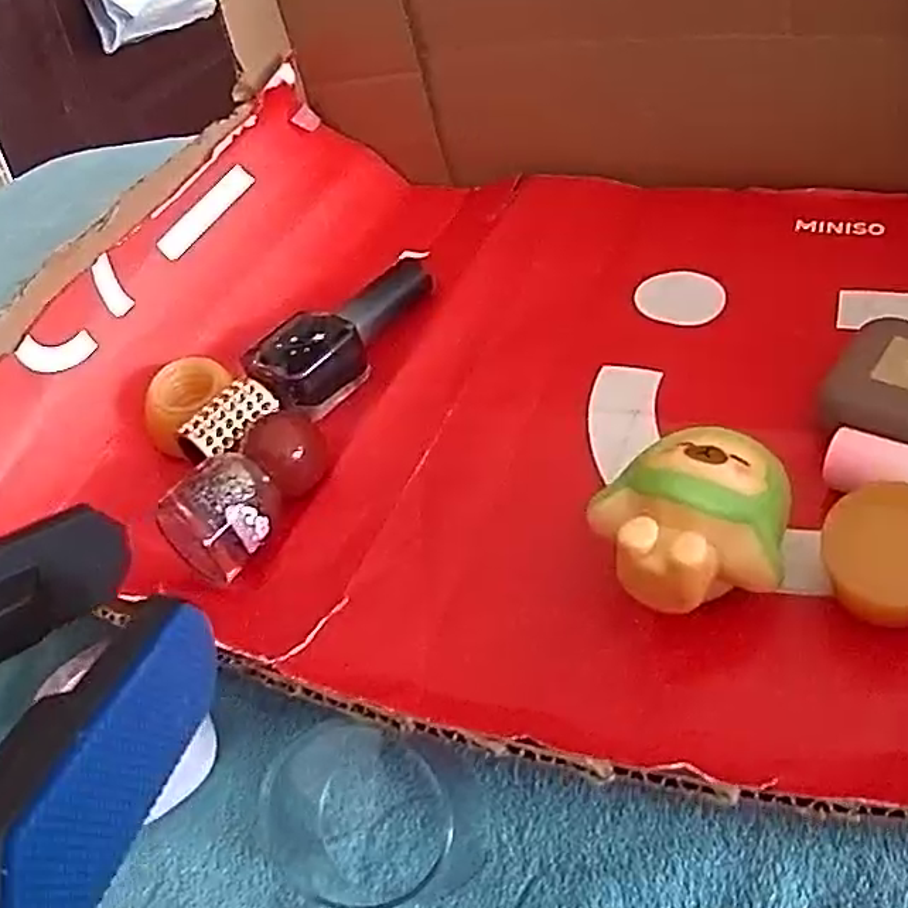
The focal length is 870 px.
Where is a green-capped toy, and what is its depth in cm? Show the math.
Location: (695, 516)
Endpoints: (671, 434), (712, 598)
Size in the image = √((712 − 671)² + (598 − 434)²) = 169 px
Actual size ≈ 3.9 cm
Depth = focal length × actual size / size in the image = 870 × 3.9 / 169 = 20.1 cm
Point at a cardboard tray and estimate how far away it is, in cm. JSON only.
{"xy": [852, 31], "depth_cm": 29.8}
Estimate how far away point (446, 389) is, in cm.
28.1
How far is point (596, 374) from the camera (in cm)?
27.7
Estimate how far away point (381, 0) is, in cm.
35.2
